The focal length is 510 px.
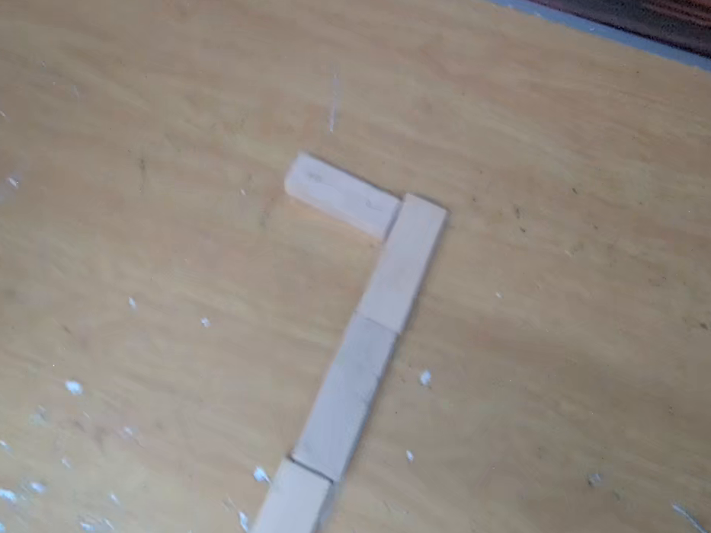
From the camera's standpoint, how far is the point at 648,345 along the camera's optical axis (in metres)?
0.349

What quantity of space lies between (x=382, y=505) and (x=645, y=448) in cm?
16.4

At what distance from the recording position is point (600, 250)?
376mm

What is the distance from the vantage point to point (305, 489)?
26.1cm

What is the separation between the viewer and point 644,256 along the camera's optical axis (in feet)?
1.245

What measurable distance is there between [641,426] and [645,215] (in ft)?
0.482

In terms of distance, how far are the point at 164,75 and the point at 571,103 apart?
31.0 cm

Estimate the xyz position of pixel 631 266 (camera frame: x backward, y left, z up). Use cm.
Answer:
(-37.4, -18.6, -0.3)

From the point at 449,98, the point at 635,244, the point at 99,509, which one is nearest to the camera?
the point at 99,509

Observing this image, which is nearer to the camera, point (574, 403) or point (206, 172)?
point (574, 403)

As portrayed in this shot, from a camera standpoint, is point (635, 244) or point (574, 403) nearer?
point (574, 403)

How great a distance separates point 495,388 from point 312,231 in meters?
0.149

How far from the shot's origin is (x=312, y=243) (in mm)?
341

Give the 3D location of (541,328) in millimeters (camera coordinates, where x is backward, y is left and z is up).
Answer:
(-341, -117, -39)

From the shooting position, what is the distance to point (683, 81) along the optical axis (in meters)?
0.463

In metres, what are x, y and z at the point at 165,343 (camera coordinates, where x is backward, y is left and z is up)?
(-0.295, 0.115, -0.044)

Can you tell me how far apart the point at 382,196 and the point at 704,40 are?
32.5 centimetres

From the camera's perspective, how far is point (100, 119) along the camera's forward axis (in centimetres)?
35.5

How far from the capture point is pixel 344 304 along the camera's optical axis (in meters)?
0.325

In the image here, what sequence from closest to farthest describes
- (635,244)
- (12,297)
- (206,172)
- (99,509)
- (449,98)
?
(99,509) < (12,297) < (206,172) < (635,244) < (449,98)

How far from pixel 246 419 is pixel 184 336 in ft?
0.200

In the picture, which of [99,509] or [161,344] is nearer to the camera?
[99,509]

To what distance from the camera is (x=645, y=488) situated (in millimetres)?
307
